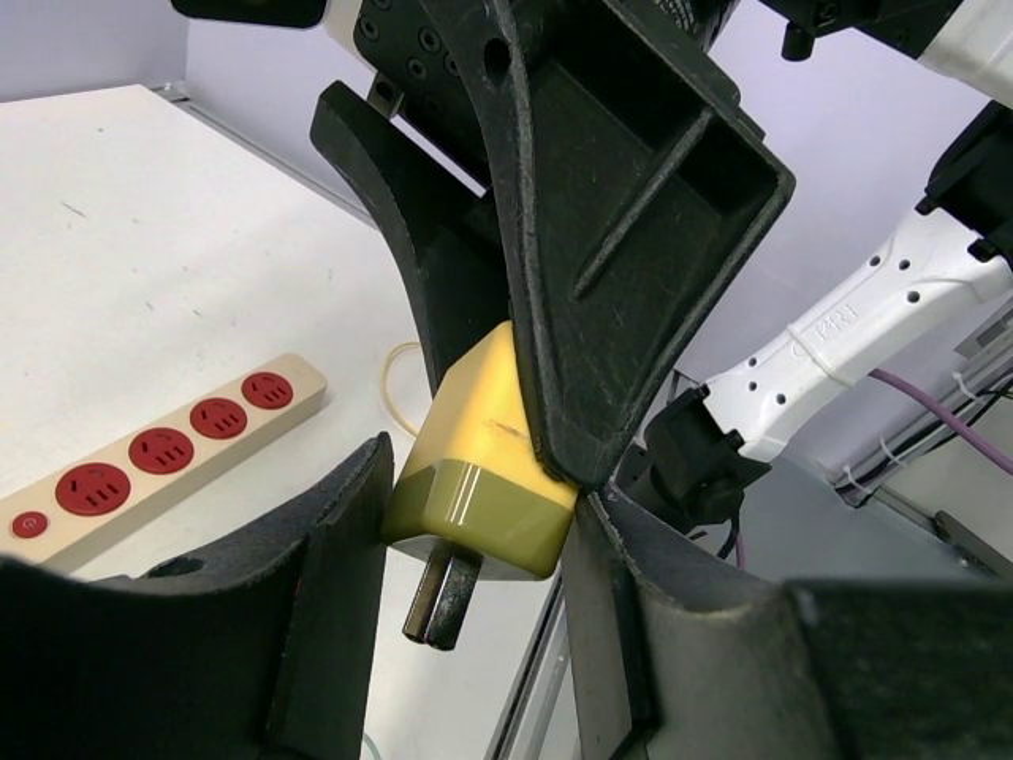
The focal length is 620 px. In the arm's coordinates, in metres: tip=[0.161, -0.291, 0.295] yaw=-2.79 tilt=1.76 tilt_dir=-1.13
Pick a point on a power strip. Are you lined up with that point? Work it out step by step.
Power strip: pixel (89, 505)
Where the gripper would land, going straight down: (479, 457)
Error right in the picture ≈ -0.146 m
Error up in the picture ≈ 0.119 m (as if seen from straight overhead; perspective puts the point's pixel below the landing spot)
Picture right, in the arm's axes = (cos(yaw), sin(yaw)) = (cos(-2.79), sin(-2.79)) = (-0.939, -0.344)
Picture up, in the arm's axes = (-sin(yaw), cos(yaw)) = (0.344, -0.939)
Move = error right × picture right + error up × picture up = -0.146 × (-0.939, -0.344) + 0.119 × (0.344, -0.939) = (0.178, -0.062) m
New position = tip + move = (0.161, -0.291) + (0.178, -0.062) = (0.339, -0.353) m
Length of the move = √(0.178² + (-0.062)²) = 0.188 m
Lined up (within 0.02 m)? 0.188 ≥ 0.02, so no
